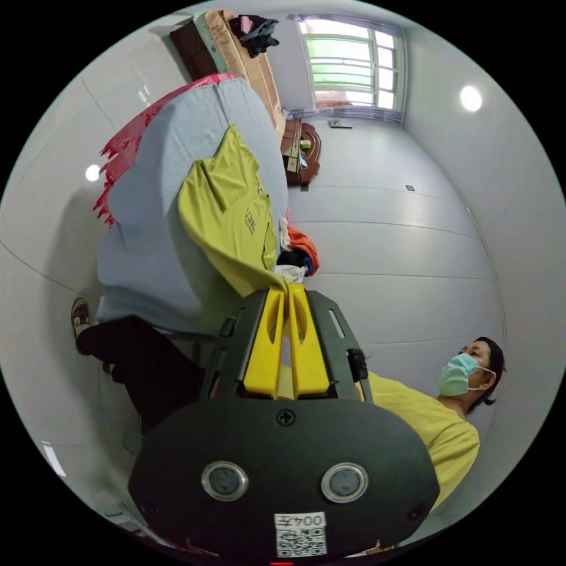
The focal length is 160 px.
1. Please report the distance between the lens and the point at (405, 221).
Options: 358 centimetres | 242 centimetres | 111 centimetres | 164 centimetres
164 centimetres
2. The point at (371, 201) is how far from the point at (407, 275)?
Options: 25 centimetres | 65 centimetres | 106 centimetres | 40 centimetres
106 centimetres
3. Give me the depth of the point at (195, 187).
Options: 34 centimetres | 15 centimetres
34 centimetres
4. Next: the point at (371, 201) or the point at (407, 275), which is closer to the camera?
Options: the point at (407, 275) | the point at (371, 201)
the point at (407, 275)
5. For this image, determine the depth of the point at (410, 293).
Options: 142 centimetres | 934 centimetres | 266 centimetres | 499 centimetres
142 centimetres
6. The point at (411, 385) nearer to the lens than the point at (251, 156)?
Options: Yes | No
No
